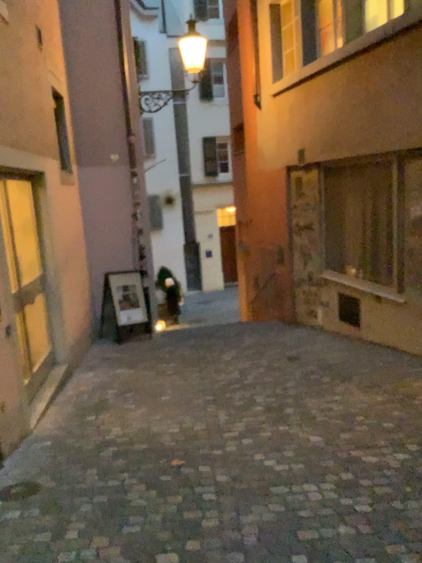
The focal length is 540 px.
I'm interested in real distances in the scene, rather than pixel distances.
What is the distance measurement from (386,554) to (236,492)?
35.8 inches

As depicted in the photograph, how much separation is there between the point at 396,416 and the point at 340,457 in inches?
33.5

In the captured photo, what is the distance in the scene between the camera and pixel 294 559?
2.35m

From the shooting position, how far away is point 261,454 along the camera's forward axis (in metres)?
3.58

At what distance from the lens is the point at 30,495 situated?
3.14m

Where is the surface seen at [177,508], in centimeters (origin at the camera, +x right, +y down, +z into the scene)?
(-18, 120, 287)

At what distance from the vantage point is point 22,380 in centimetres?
448

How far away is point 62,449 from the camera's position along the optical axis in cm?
388

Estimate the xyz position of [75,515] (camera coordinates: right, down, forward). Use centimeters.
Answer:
(-71, 124, 285)

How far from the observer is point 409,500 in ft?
9.31

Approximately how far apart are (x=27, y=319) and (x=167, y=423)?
1589mm

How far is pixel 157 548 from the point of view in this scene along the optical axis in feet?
8.13

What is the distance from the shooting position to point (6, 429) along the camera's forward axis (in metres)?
3.94

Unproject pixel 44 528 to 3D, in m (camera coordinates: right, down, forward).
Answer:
(-0.84, 1.25, 2.72)

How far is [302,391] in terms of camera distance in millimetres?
5001
